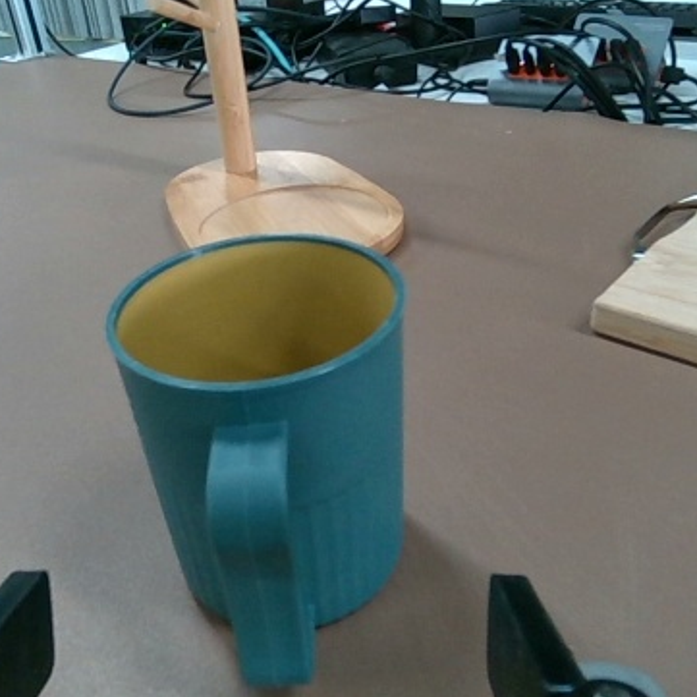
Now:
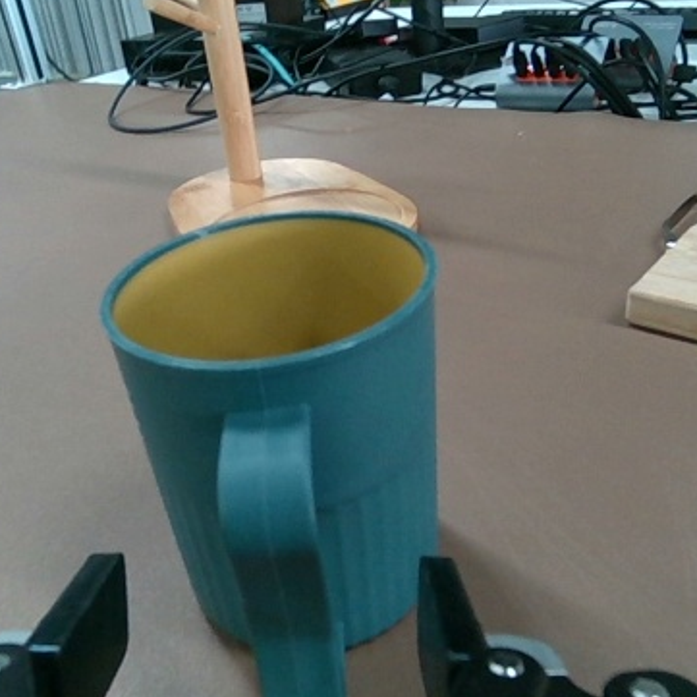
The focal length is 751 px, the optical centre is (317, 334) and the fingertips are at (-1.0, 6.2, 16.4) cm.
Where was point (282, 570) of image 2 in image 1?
[259, 563]
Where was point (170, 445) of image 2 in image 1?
[165, 448]
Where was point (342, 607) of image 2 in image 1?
[313, 591]
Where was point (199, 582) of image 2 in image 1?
[188, 565]
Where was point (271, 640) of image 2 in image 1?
[248, 620]
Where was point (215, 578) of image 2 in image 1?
[202, 563]
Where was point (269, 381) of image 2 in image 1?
[252, 401]
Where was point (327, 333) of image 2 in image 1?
[308, 348]
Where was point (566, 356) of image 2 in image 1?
[533, 361]
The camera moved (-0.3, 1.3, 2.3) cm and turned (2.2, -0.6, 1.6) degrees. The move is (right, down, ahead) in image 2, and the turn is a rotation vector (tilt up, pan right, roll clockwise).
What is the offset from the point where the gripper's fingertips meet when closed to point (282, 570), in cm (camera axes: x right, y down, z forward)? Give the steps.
Match in image 1: (259, 563)
Lens distortion: small
Without the rotation = (259, 563) rotated by (-2.2, 0.6, -1.6) degrees = (273, 596)
Parallax in y = 596 - 570 = 26 px
Pixels from centre = 596 - 334 = 262 px
Depth = (focal length × move down - pixels from centre × move ahead) / parallax = (751 × 1.3 - 262 × 2.3) / 26 = (976.3 - 602.6) / 26 = 373.7 / 26 = 14.4 cm
Right of the camera = (x - centre x) × depth / focal length = (282 - 317) × 14.4 / 751 = -0.7 cm
Down from the camera = (y - centre y) × depth / focal length = (570 - 334) × 14.4 / 751 = 4.5 cm
Offset = (right, down, depth) - fingertips = (-0.7, 4.5, 14.4) - (-1.0, 6.2, 16.4) = (0.3, -1.7, -2.0) cm
If I closed now, would that point be between the fingertips? no
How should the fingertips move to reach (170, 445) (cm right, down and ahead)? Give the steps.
Match in image 1: (165, 448)
Lens distortion: small
Without the rotation = (165, 448) rotated by (-2.2, 0.6, -1.6) degrees = (176, 482)
Parallax in y = 482 - 445 = 37 px
Pixels from centre = 482 - 334 = 148 px
Depth = (focal length × move down - pixels from centre × move ahead) / parallax = (751 × 1.3 - 148 × 2.3) / 37 = (976.3 - 340.4) / 37 = 635.9 / 37 = 17.2 cm
Right of the camera = (x - centre x) × depth / focal length = (170 - 317) × 17.2 / 751 = -3.4 cm
Down from the camera = (y - centre y) × depth / focal length = (445 - 334) × 17.2 / 751 = 2.5 cm
Offset = (right, down, depth) - fingertips = (-3.4, 2.5, 17.2) - (-1.0, 6.2, 16.4) = (-2.4, -3.7, 0.8) cm
If I closed now, would that point be between the fingertips? no
